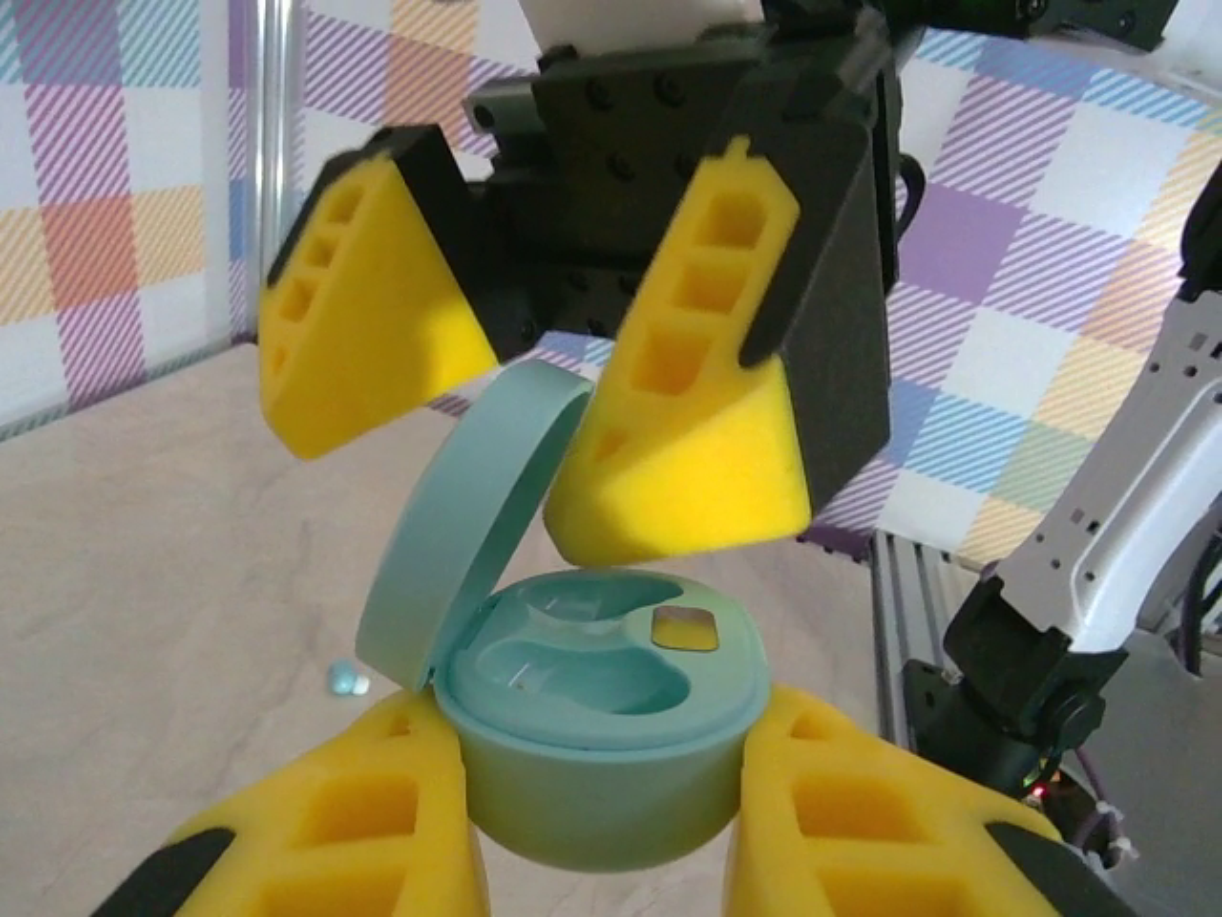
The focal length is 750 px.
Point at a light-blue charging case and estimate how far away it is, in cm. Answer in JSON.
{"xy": [602, 755], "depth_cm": 7.1}
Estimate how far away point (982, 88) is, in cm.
62.0
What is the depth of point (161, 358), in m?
0.761
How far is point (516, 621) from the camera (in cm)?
9.3
